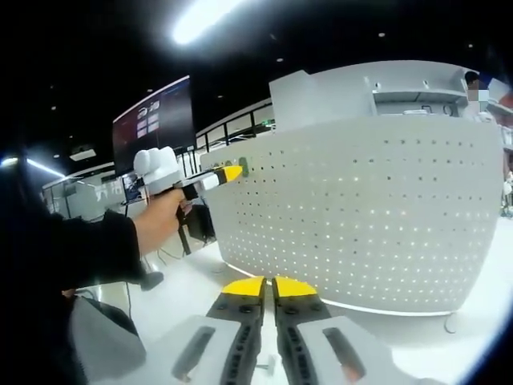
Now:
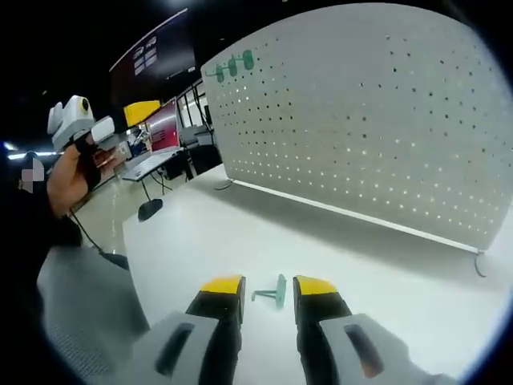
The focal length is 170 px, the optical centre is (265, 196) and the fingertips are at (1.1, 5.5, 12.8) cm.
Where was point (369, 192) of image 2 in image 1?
[345, 279]
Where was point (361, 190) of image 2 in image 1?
[338, 278]
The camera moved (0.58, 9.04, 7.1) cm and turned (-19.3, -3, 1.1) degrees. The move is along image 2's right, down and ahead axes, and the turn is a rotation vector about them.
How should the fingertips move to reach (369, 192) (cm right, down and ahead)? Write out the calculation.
In image 1: (345, 279)
Lens distortion: too large to triangulate
Depth by eye: about 24.7 cm
Right of the camera: about 17.3 cm
Down from the camera: about -0.8 cm
Offset = (right, down, depth) - fingertips = (17.3, -0.8, 24.7) - (1.1, 5.5, 12.8) = (16.2, -6.3, 11.9) cm
Between the fingers? no
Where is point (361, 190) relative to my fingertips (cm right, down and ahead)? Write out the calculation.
In image 1: (338, 278)
Lens distortion: too large to triangulate
Depth by eye: about 25.7 cm
Right of the camera: about 16.2 cm
Down from the camera: about -1.1 cm
Offset = (right, down, depth) - fingertips = (16.2, -1.1, 25.7) - (1.1, 5.5, 12.8) = (15.1, -6.6, 12.9) cm
Between the fingers? no
